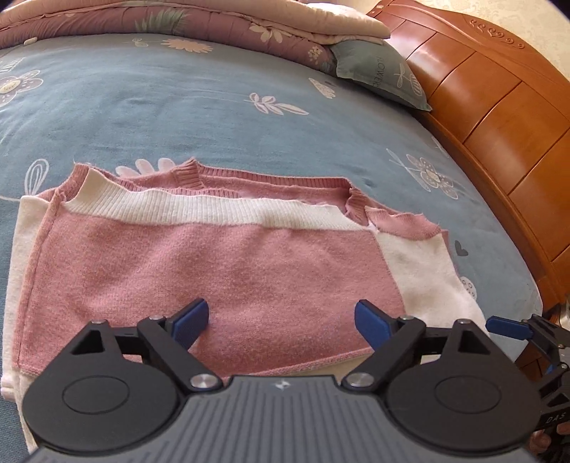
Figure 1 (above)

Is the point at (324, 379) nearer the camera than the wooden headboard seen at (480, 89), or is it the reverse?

That would be the point at (324, 379).

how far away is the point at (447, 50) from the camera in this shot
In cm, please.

Depth: 76.9 cm.

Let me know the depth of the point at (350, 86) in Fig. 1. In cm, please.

Close to 81.1 cm.

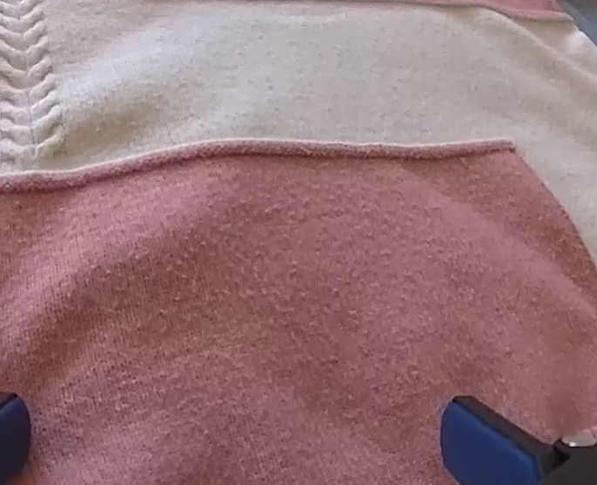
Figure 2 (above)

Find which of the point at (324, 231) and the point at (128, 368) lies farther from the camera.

The point at (324, 231) is further.

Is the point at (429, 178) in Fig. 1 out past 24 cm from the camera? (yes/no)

yes

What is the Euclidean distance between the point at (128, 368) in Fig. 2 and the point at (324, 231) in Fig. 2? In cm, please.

~7.8 cm

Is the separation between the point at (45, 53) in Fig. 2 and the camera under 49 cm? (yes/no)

yes

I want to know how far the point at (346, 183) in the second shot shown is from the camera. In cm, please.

22.3 cm, roughly.

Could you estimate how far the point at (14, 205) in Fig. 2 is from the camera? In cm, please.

17.5 cm, roughly.

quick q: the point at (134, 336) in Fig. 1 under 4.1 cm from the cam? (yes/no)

no

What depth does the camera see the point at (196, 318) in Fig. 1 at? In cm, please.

12.9 cm.

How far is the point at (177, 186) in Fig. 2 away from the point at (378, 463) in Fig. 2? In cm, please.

That's roughly 10.0 cm.

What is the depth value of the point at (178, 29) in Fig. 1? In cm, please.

Around 58.8 cm.

